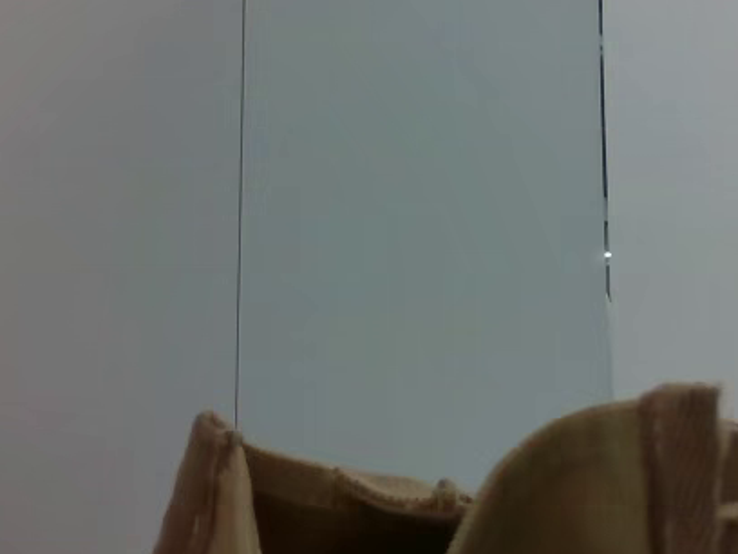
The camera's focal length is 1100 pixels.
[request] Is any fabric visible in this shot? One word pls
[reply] Yes
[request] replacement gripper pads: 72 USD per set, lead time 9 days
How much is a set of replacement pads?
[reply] 72 USD per set
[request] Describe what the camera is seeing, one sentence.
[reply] A tan cloth item with thick seamed edges sits at the bottom of the frame, in front of a plain pale grey-blue surface split by two dark vertical lines.
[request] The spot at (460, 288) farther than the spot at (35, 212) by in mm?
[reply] 267
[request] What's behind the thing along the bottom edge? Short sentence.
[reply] A pale, smooth panelled surface is behind the tan cloth item.
